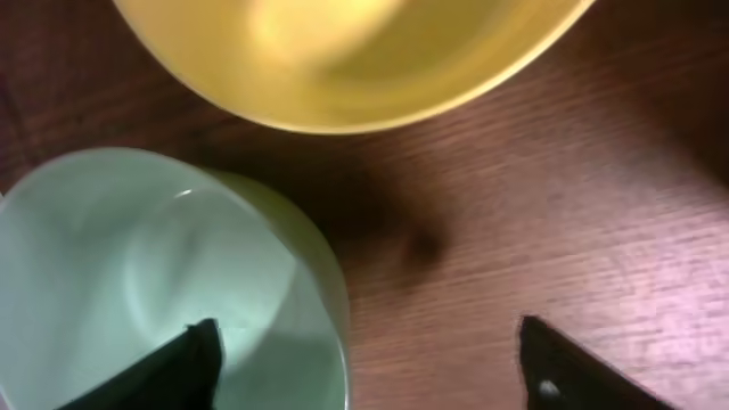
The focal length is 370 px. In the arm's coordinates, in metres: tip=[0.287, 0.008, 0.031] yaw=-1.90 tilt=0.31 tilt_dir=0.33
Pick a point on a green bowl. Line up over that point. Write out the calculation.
Green bowl: at (153, 244)
Going straight down, the gripper lands at: (383, 279)
Error right in the image ≈ -0.095 m
Error up in the image ≈ 0.008 m
Image right, in the arm's axes = (cos(yaw), sin(yaw)) = (cos(-1.90), sin(-1.90)) = (-0.323, -0.946)
Image up, in the arm's axes = (-sin(yaw), cos(yaw)) = (0.946, -0.323)
Move = error right * image right + error up * image up = -0.095 * (-0.323, -0.946) + 0.008 * (0.946, -0.323) = (0.038, 0.087) m
Target = tip + move = (0.287, 0.008) + (0.038, 0.087) = (0.325, 0.095) m
Distance to move = sqrt(0.038^2 + 0.087^2) = 0.095 m
Lined up before moving (within 0.02 m)? 0.095 >= 0.02, so no
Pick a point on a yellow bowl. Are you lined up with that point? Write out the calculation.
Yellow bowl: at (314, 66)
Going straight down, the gripper lands at: (383, 279)
Error right in the image ≈ -0.023 m
Error up in the image ≈ 0.074 m
Image right, in the arm's axes = (cos(yaw), sin(yaw)) = (cos(-1.90), sin(-1.90)) = (-0.323, -0.946)
Image up, in the arm's axes = (-sin(yaw), cos(yaw)) = (0.946, -0.323)
Move = error right * image right + error up * image up = -0.023 * (-0.323, -0.946) + 0.074 * (0.946, -0.323) = (0.077, -0.002) m
Target = tip + move = (0.287, 0.008) + (0.077, -0.002) = (0.364, 0.006) m
Distance to move = sqrt(0.077^2 + (-0.002)^2) = 0.077 m
Lined up (within 0.02 m)? 0.077 >= 0.02, so no
